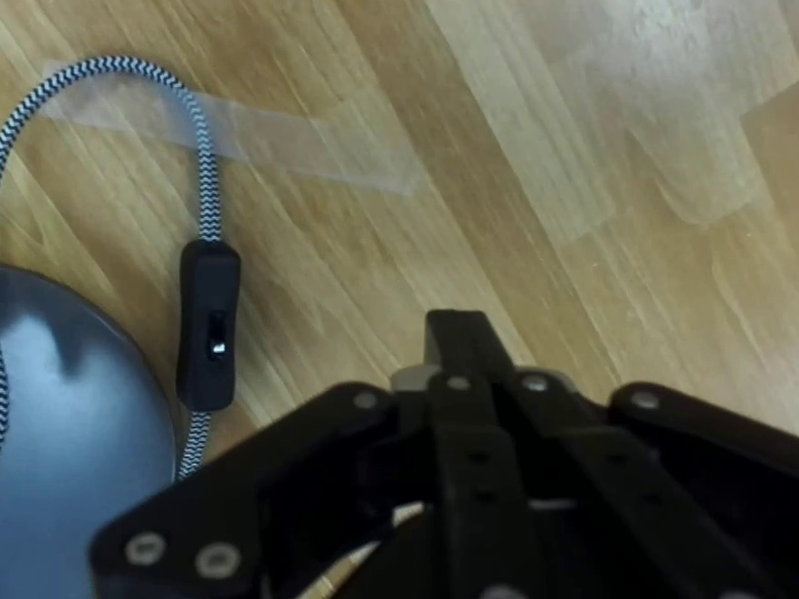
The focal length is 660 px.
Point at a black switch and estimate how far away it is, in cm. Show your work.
Location: (210, 261)
Opposite edges: (205, 411), (211, 241)
Size in the image = sqrt((211 - 205)^2 + (411 - 241)^2) = 170 px
True size ≈ 6.1 cm
Distance = focal length * true size / size in the image = 660 * 6.1 / 170 = 23.7 cm
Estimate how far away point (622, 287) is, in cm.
25.3
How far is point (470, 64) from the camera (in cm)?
22.8
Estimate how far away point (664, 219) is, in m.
0.25
